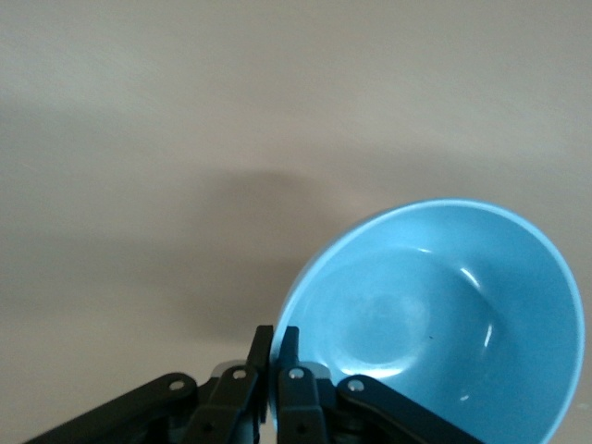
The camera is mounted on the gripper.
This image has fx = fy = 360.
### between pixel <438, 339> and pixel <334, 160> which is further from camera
pixel <334, 160>

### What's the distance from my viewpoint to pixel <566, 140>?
approximately 0.273 m

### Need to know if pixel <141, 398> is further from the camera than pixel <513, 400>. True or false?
false

